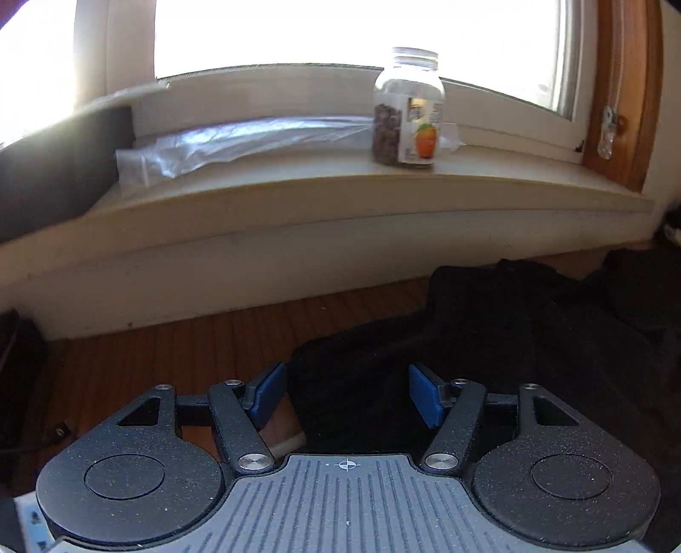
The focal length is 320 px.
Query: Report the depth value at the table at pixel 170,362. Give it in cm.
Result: About 19.4 cm
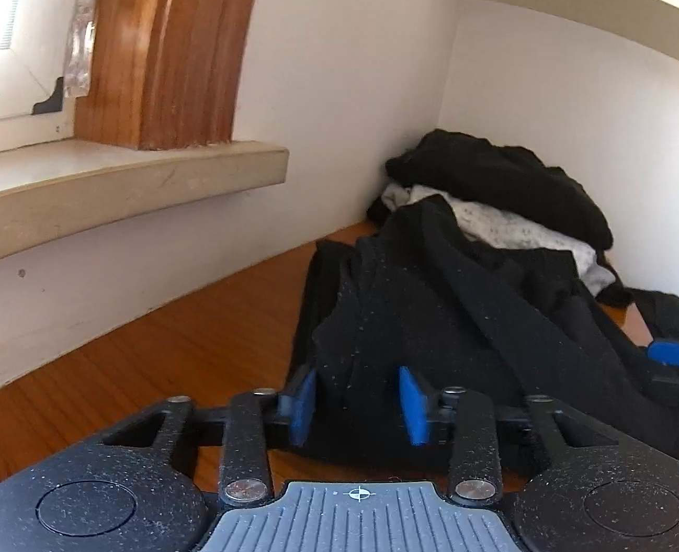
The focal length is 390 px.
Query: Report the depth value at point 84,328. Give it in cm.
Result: About 20.3 cm
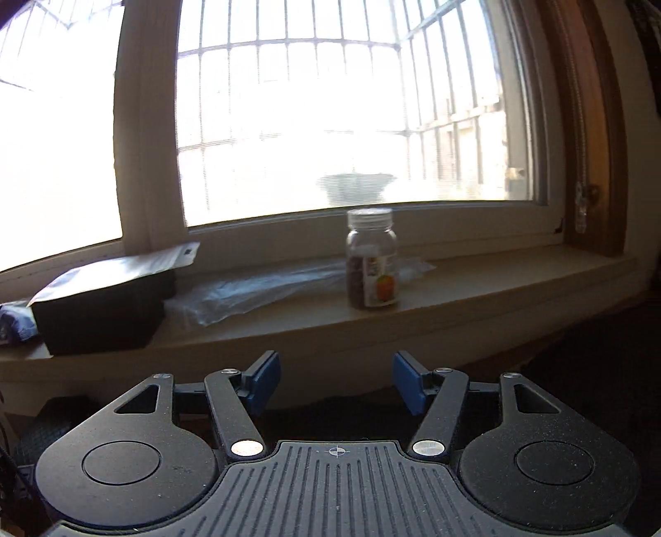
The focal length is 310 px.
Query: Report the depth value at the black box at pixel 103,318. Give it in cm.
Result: About 20.8 cm
